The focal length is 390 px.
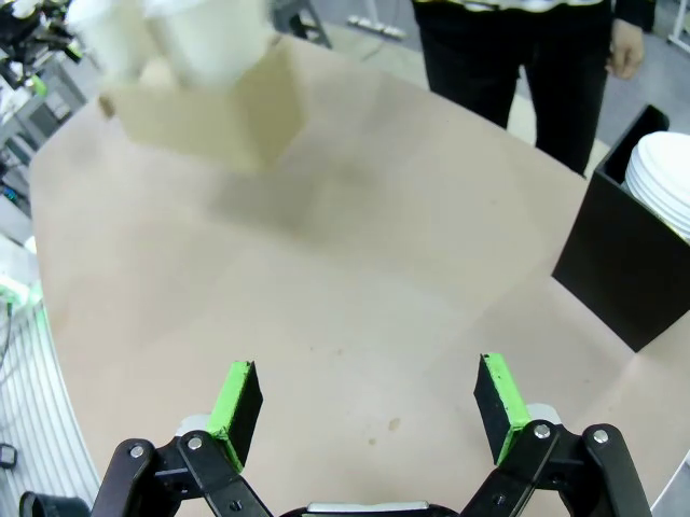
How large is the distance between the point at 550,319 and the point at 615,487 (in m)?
0.27

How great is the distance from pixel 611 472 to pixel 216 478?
0.307 ft

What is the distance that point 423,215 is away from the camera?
1.254 feet

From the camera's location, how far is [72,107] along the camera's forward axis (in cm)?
169.0

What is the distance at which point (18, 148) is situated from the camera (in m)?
1.85

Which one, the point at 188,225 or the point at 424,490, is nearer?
the point at 424,490

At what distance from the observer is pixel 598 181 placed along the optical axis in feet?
0.66

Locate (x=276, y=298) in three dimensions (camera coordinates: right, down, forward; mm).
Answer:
(-66, 31, 375)

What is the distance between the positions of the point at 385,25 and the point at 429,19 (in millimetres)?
2048

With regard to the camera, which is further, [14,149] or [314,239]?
[14,149]

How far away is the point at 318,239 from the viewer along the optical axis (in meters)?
0.40

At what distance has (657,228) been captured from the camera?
0.592ft

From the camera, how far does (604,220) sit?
0.712ft

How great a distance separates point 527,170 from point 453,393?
0.805 ft

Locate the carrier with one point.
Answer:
[206, 108]

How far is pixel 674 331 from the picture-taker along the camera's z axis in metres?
0.26

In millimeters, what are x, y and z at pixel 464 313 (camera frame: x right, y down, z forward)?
(102, 40, 325)

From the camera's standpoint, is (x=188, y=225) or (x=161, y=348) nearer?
(x=161, y=348)
